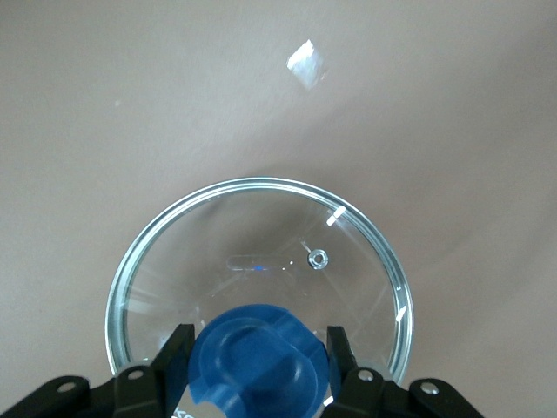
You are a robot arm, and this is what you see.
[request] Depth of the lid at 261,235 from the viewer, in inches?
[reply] 11.7
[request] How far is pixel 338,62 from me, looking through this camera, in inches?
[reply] 11.3
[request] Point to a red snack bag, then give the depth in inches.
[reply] no red snack bag visible
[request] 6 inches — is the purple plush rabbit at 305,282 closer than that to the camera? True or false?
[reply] can't see any purple plush rabbit
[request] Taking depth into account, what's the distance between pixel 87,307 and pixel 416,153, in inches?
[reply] 13.3
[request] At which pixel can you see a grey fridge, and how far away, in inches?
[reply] not in frame
